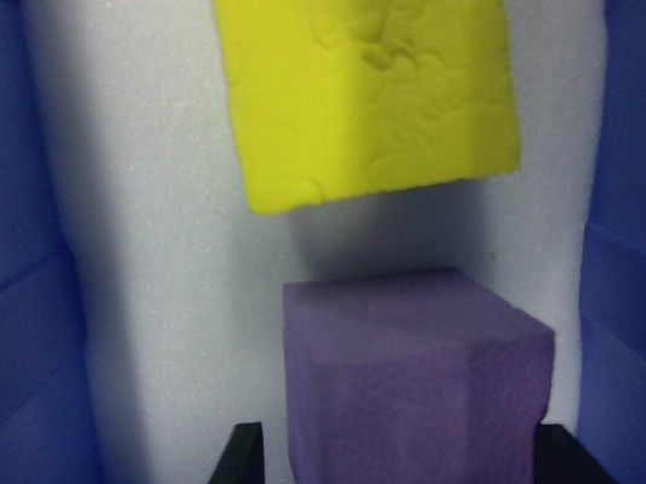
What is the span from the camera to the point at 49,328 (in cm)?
18.6

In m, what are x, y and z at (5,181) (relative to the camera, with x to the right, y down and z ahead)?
(-0.092, -0.018, 0.169)

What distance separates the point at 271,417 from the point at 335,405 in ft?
0.275

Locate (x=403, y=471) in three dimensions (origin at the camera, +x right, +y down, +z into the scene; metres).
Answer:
(0.020, 0.057, 0.139)

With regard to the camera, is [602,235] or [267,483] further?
[267,483]

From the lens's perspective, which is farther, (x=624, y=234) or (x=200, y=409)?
(x=200, y=409)

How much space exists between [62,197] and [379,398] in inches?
4.96

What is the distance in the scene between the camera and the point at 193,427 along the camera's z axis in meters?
0.212

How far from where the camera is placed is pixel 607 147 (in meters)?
0.179

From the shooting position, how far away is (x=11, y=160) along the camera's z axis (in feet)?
0.562

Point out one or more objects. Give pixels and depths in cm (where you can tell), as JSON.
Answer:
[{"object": "purple block", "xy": [415, 413], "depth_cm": 13.7}, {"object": "yellow block", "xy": [368, 74]}]

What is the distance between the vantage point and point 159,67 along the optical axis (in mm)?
180

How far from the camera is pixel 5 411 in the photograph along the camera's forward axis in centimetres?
16.4

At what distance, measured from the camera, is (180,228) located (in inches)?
7.59

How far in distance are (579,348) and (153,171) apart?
164mm

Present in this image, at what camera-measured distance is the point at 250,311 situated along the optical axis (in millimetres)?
200
